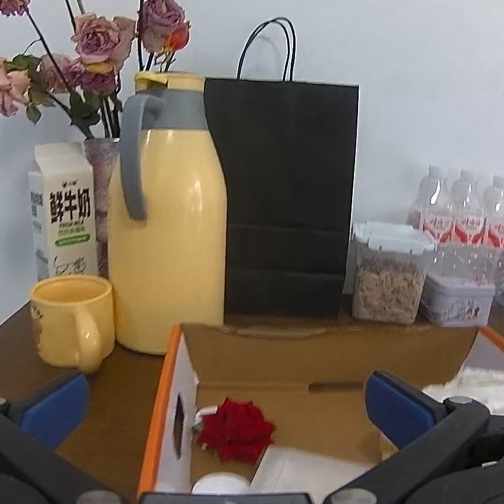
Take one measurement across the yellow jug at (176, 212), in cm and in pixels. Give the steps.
Real span ≈ 13.2 cm
Edge pixels: (108, 212), (226, 212)
Apparent span = 226 - 108 = 118 px
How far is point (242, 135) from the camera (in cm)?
57.3
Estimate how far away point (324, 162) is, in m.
0.562
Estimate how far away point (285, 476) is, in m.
0.251
